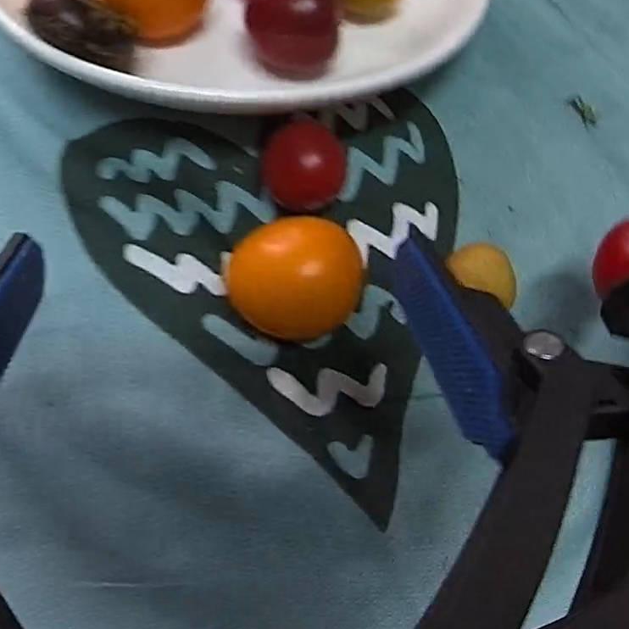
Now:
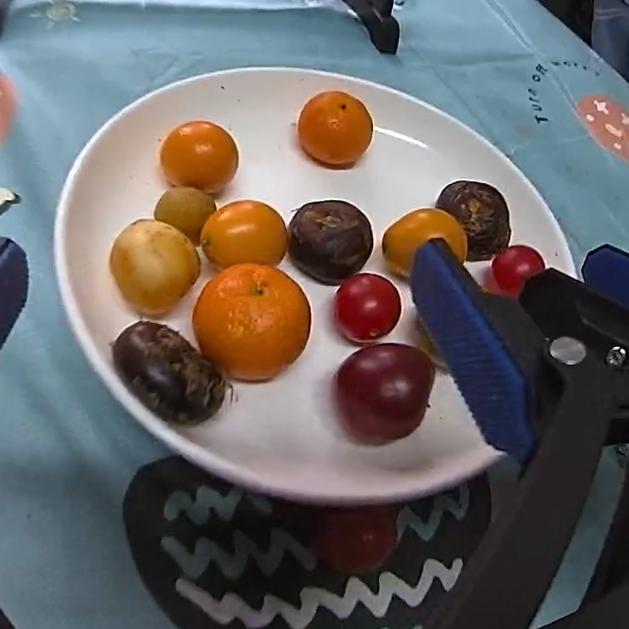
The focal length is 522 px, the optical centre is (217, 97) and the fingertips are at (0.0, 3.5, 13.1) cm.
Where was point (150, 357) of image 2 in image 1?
[59, 3]
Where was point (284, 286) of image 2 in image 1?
out of view
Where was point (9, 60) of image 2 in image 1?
out of view
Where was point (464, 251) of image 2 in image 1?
out of view
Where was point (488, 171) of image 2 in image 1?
out of view
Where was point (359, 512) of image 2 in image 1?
[295, 127]
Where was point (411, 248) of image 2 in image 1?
out of view
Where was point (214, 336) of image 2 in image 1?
out of view
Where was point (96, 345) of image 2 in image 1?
[8, 15]
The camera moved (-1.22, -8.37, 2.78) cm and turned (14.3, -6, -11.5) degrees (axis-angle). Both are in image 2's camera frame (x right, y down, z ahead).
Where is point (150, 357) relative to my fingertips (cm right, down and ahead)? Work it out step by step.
Match in image 1: (59, 3)
Lens distortion: too large to triangulate
Depth ≈ 15.5 cm
Right of the camera ≈ -2.2 cm
Down from the camera ≈ 8.5 cm
Offset = (right, down, depth) − fingertips = (-2.2, 8.5, 15.5) − (0.0, 3.5, 13.1) = (-2.2, 5.0, 2.4) cm
Between the fingers? no
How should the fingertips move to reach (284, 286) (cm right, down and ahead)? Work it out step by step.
Match in image 1: out of view, so can't triangulate
Depth ≈ 18.7 cm
Right of the camera ≈ 2.5 cm
Down from the camera ≈ 7.1 cm
Offset = (right, down, depth) − fingertips = (2.5, 7.1, 18.7) − (0.0, 3.5, 13.1) = (2.5, 3.6, 5.6) cm
Between the fingers? no
